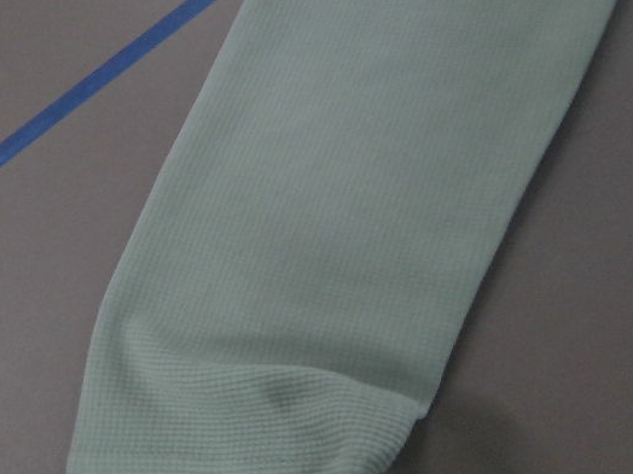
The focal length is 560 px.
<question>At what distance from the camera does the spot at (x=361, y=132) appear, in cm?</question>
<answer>24.4 cm</answer>
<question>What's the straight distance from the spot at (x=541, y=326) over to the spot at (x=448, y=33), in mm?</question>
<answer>136 mm</answer>
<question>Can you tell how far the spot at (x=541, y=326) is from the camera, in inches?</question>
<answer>8.3 in</answer>
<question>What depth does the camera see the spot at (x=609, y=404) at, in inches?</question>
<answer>7.9 in</answer>
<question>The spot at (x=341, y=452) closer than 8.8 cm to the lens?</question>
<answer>No</answer>
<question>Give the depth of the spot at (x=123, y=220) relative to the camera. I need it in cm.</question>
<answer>24.3 cm</answer>
